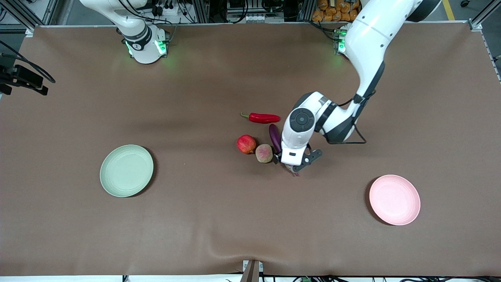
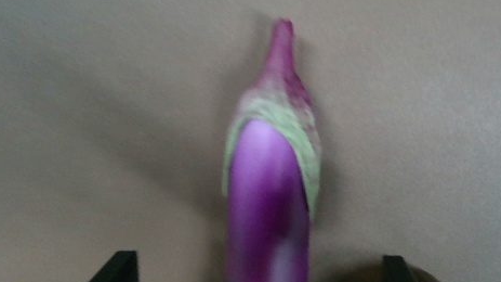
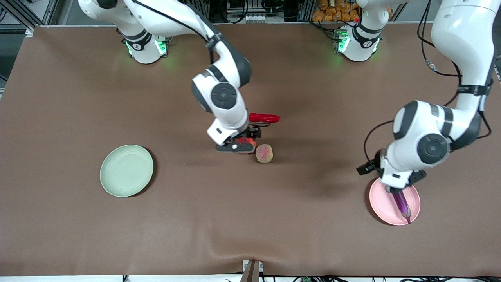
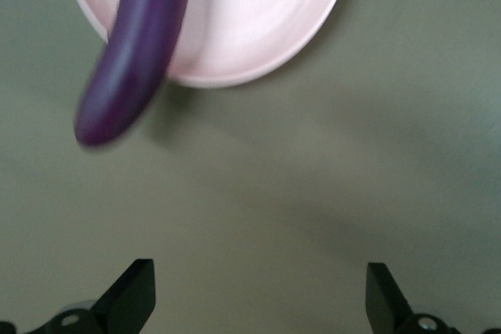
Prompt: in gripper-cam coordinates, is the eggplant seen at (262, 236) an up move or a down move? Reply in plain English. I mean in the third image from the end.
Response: Shift up, then it points at the eggplant seen at (262, 236).

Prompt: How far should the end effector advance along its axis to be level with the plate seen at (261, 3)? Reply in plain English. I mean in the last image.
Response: 10.1 cm in the pointing direction.

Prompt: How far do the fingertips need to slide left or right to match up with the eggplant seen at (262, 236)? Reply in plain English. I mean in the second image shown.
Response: Something like 0.1 cm right.

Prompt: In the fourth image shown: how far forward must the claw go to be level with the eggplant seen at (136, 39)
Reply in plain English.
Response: Looks like 5.4 cm.

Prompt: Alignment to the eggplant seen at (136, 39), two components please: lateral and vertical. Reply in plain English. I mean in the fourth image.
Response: You'd go 7.5 cm left and 12.0 cm up.

